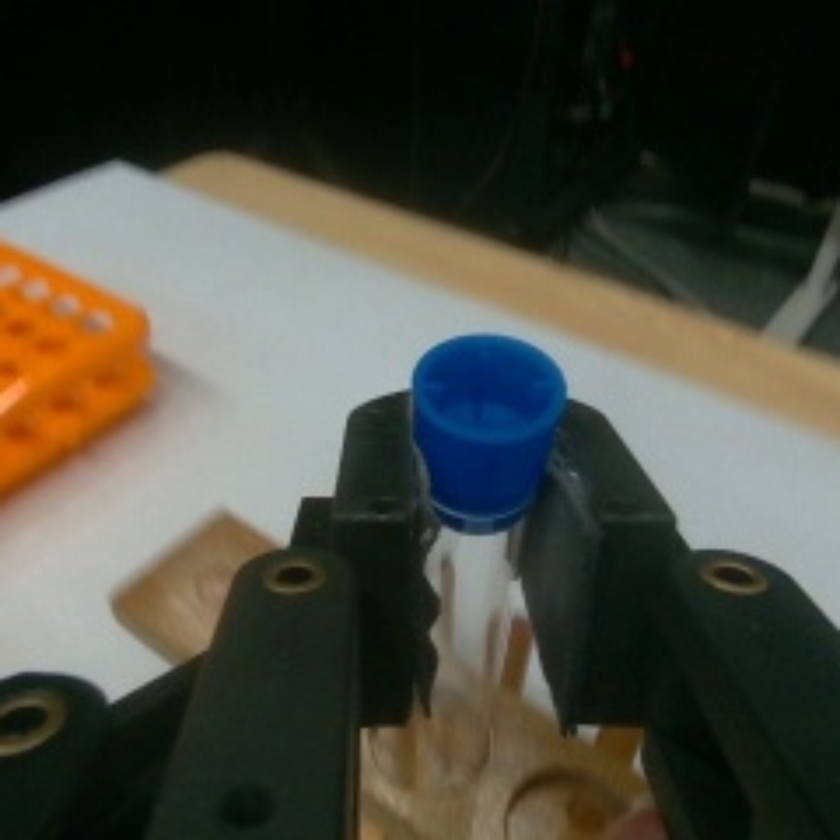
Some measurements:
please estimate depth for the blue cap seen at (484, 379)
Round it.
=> approx. 0.09 m
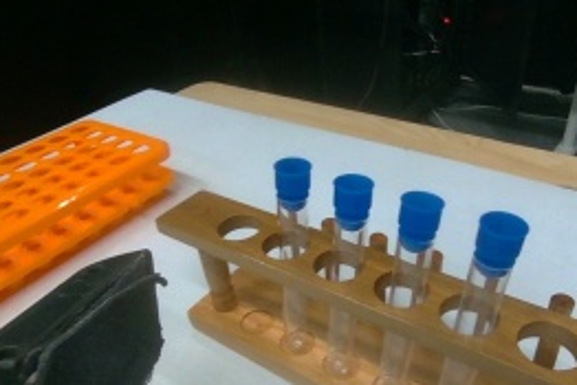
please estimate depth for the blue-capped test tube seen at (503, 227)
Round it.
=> approx. 0.16 m
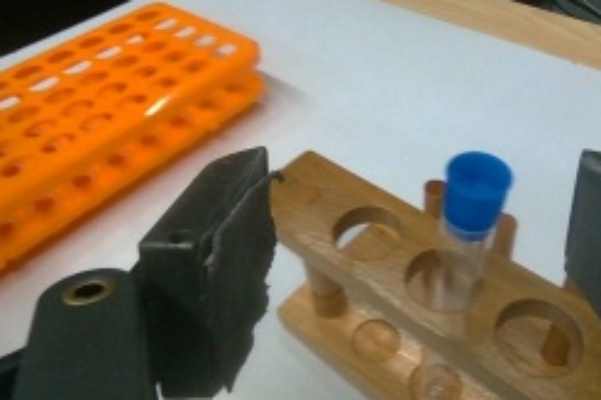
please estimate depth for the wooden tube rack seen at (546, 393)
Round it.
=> approx. 0.13 m
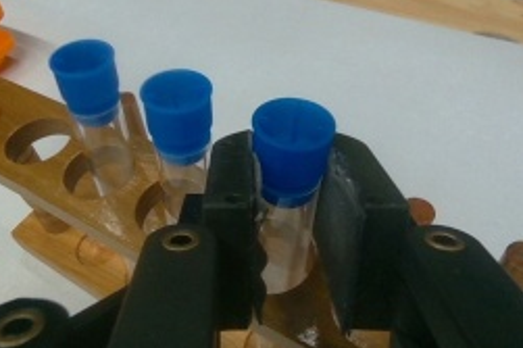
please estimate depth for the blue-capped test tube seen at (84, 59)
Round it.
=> approx. 0.12 m
